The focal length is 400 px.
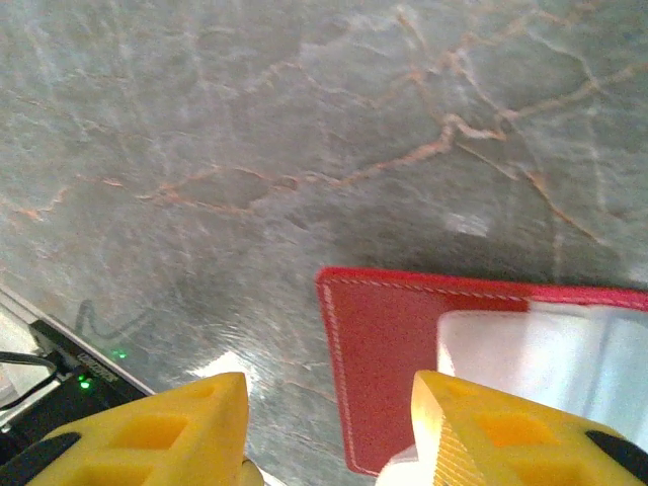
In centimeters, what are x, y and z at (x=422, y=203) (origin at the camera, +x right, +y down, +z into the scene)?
(2.7, -1.0, 11.2)

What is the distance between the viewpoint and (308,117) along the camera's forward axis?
0.118 metres

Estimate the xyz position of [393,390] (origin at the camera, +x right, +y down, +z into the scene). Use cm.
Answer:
(2.2, 5.2, 13.5)

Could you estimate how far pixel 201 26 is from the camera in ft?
0.406

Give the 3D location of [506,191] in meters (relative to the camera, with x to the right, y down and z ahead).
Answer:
(0.045, -0.012, 0.098)

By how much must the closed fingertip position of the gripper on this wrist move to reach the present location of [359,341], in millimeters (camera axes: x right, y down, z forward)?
(10, -2, 35)

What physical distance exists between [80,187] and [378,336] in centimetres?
18.3

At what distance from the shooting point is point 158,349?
0.256 m

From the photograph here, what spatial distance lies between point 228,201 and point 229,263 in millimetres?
31

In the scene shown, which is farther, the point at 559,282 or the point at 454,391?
the point at 559,282

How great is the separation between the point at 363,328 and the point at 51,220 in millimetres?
231

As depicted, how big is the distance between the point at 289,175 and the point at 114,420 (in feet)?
0.284

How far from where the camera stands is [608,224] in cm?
9.0

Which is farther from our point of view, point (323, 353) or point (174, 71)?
point (323, 353)

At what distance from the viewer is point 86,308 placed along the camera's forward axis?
0.292 metres

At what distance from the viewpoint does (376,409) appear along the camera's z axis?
0.471 ft

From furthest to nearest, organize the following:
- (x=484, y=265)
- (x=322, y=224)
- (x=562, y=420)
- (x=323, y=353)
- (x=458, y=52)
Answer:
1. (x=323, y=353)
2. (x=322, y=224)
3. (x=484, y=265)
4. (x=458, y=52)
5. (x=562, y=420)

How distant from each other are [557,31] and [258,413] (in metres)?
0.219

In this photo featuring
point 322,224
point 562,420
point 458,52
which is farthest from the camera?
point 322,224

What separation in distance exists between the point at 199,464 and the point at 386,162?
0.276 ft

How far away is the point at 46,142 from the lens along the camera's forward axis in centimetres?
20.9

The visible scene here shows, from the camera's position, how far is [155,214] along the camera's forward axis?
0.185 meters

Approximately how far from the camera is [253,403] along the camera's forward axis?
0.221 m

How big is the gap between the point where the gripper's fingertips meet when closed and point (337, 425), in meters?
0.108

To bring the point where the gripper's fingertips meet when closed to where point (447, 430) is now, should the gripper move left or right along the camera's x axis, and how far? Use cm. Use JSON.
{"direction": "right", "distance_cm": 2.0}

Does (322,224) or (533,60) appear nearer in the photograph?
(533,60)

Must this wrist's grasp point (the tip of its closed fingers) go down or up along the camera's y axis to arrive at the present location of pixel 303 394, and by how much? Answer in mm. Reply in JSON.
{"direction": "down", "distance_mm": 39}
